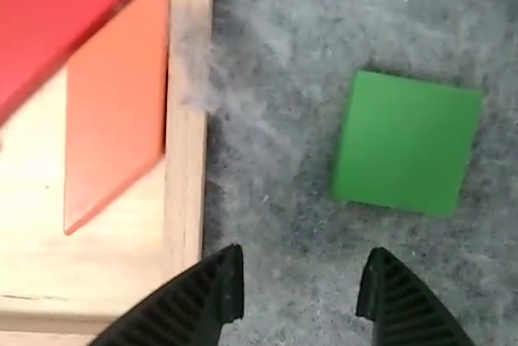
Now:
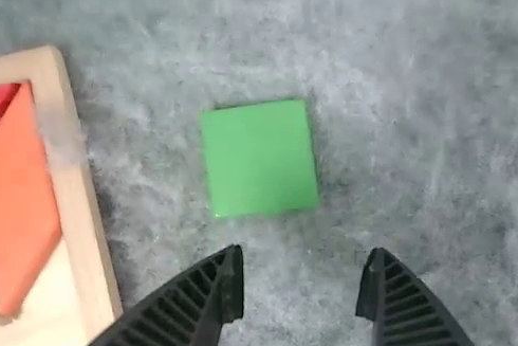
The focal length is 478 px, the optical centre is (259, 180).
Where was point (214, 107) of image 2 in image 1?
[368, 63]
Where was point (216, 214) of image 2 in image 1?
[333, 188]
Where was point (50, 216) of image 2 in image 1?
[152, 137]
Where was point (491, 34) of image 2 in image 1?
out of view
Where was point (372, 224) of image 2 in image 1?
[489, 247]
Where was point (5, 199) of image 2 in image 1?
[104, 101]
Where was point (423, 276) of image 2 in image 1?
out of view
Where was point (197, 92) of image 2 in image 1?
[354, 40]
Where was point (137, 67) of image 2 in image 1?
out of view
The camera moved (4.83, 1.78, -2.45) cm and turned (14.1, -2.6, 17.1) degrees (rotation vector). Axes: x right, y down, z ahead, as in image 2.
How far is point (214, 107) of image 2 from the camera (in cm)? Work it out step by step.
In image 1: (368, 63)
Lens distortion: small
With the camera's turn undone = (368, 63) rotated by (-14.1, 2.6, -17.1) degrees = (365, 152)
Disparity in x = 365 − 214 = 151 px
Pixels from centre = 365 − 259 = 106 px
Depth = (focal length × move right − pixels from centre × move ahead) / disparity = (478 × 4.83 − 106 × (-2.45)) / 151 = (2308.74 − (-259.7)) / 151 = 2568.44 / 151 = 17.0 cm
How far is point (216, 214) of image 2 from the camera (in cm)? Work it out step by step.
In image 1: (333, 188)
Lens distortion: small
With the camera's turn undone = (333, 188) rotated by (-14.1, 2.6, -17.1) degrees = (375, 281)
Disparity in x = 375 − 216 = 159 px
Pixels from centre = 375 − 259 = 116 px
Depth = (focal length × move right − pixels from centre × move ahead) / disparity = (478 × 4.83 − 116 × (-2.45)) / 159 = (2308.74 − (-284.2)) / 159 = 2592.94 / 159 = 16.3 cm
